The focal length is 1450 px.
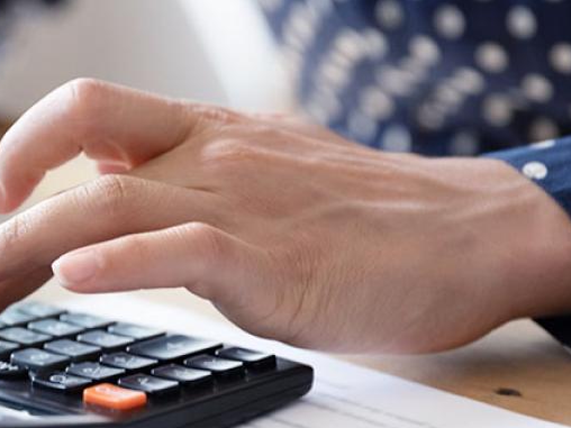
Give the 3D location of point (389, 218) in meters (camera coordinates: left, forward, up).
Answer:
(-0.04, 0.54, 0.00)

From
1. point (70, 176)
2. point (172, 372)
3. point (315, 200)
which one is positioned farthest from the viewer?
point (70, 176)

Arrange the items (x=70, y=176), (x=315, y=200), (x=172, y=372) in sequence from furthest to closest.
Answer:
(x=70, y=176) > (x=315, y=200) > (x=172, y=372)

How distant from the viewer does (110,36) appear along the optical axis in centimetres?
251

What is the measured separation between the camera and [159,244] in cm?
47

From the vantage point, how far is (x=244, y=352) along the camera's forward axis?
48 centimetres

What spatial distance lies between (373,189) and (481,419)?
0.12 metres

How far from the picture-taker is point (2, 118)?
3.39 ft

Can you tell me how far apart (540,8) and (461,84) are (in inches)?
4.4

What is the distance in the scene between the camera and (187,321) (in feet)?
1.87

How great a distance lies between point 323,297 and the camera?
20.0 inches

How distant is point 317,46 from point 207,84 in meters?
1.41

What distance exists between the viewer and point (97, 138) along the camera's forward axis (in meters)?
0.54

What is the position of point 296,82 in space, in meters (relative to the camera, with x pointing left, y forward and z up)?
(-0.01, 1.10, 0.10)

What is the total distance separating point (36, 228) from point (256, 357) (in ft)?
0.28

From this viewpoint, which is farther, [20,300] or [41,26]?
[41,26]

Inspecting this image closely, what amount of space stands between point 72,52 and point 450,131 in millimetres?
1684

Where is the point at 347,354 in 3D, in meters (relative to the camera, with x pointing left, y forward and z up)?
(-0.02, 0.53, -0.05)

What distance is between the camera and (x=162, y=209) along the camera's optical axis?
501 mm

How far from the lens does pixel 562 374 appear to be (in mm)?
529

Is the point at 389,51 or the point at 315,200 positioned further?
the point at 389,51

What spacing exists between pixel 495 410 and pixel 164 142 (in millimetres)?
164

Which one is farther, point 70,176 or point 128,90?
point 70,176
